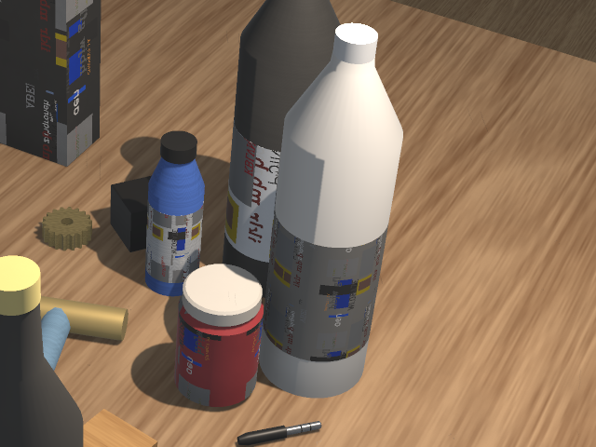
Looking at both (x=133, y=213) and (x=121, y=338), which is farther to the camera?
(x=133, y=213)

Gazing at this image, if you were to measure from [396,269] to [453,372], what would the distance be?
138 millimetres

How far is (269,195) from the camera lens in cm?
113.3

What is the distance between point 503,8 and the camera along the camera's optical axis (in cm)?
305.3

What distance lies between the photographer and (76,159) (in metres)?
1.34

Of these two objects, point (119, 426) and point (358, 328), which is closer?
point (119, 426)

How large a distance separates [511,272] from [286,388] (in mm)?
274

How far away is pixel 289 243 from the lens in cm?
102.7

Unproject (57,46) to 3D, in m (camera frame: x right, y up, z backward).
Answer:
(-0.221, 0.162, -1.251)

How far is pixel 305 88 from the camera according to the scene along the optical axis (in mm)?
1072

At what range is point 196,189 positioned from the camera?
3.720 ft

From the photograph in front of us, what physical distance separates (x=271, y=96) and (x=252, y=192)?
9.7 centimetres

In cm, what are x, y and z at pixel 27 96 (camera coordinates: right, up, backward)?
(-25.7, 12.1, -130.0)

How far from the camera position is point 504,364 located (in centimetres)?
116.0

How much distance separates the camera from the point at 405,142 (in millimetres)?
1421

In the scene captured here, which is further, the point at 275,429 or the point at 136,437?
the point at 275,429

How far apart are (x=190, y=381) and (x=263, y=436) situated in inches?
2.83
